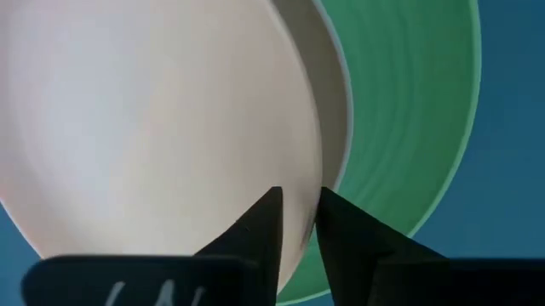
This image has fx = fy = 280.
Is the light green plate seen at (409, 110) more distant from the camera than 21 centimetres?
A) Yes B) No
B)
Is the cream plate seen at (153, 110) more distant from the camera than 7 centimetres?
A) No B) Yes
B)
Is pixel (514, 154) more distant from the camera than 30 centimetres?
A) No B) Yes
A)
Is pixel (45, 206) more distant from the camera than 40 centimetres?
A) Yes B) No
B)
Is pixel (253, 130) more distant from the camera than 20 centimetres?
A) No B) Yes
A)
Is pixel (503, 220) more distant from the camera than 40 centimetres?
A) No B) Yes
A)
